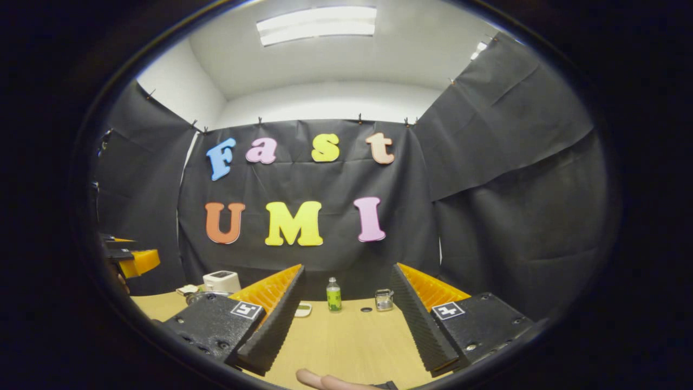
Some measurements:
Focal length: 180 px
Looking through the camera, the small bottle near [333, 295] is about 0.644m away.
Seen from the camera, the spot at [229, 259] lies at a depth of 0.857m.
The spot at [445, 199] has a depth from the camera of 0.969m.
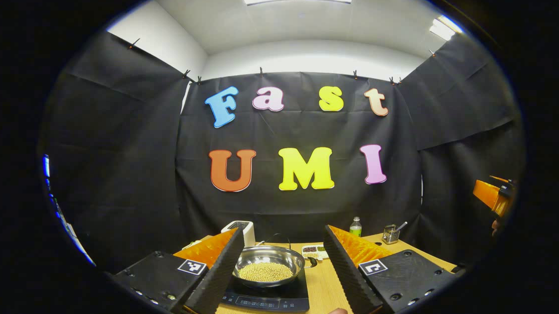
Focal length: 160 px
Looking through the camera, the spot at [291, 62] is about 1.444m away.
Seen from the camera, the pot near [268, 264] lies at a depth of 0.463m.
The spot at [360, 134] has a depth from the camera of 0.984m.
